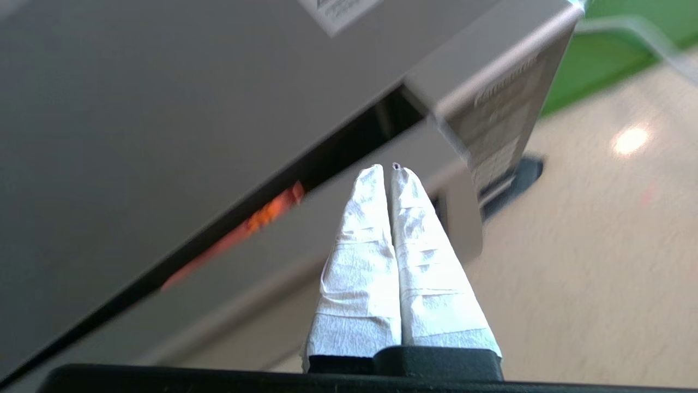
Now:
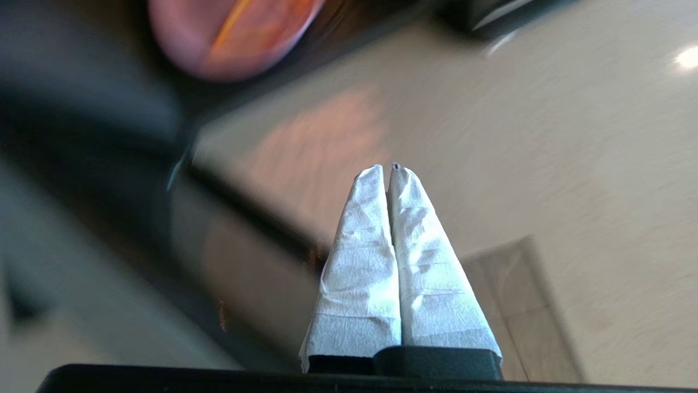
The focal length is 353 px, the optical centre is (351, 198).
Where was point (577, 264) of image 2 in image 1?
out of view
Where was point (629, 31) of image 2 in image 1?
[595, 194]
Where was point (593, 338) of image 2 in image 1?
out of view
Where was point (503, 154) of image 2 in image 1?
[517, 324]
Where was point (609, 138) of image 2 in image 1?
[613, 294]
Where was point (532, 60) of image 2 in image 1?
[518, 230]
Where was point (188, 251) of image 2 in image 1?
out of view
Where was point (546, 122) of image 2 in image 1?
[548, 287]
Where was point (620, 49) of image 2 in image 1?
[592, 210]
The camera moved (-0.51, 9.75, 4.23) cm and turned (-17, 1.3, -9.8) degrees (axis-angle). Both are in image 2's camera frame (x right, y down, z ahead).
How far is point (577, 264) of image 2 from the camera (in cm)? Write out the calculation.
Match in image 1: out of view, so can't triangulate
Estimated depth ≈ 36.1 cm
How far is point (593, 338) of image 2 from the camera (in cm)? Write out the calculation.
Match in image 1: out of view, so can't triangulate
Estimated depth ≈ 35.5 cm
